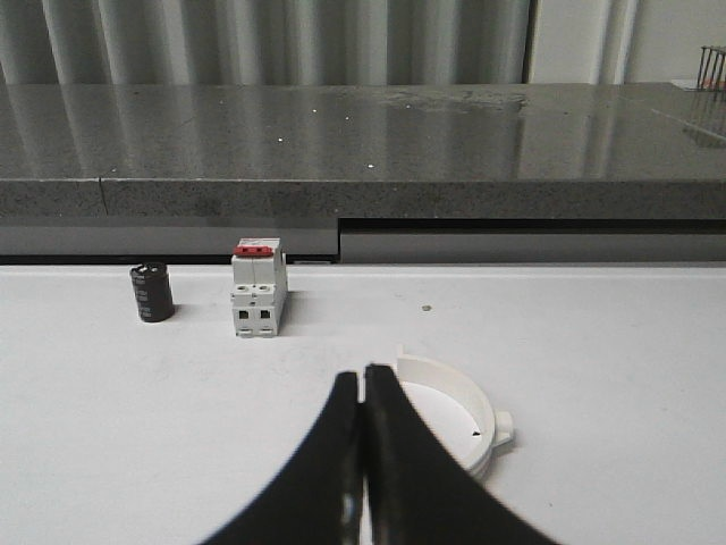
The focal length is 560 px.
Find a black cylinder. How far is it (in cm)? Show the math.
Position in the image: (150, 277)
Edges: (147, 264), (158, 322)
Apparent size = √((158 - 147)² + (322 - 264)²) = 59 px
True size ≈ 5.2 cm
Distance = focal length · true size / apparent size = 560 · 5.2 / 59 = 49.4 cm
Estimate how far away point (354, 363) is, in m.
0.438
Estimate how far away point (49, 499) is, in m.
0.323
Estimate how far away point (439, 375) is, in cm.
40.4
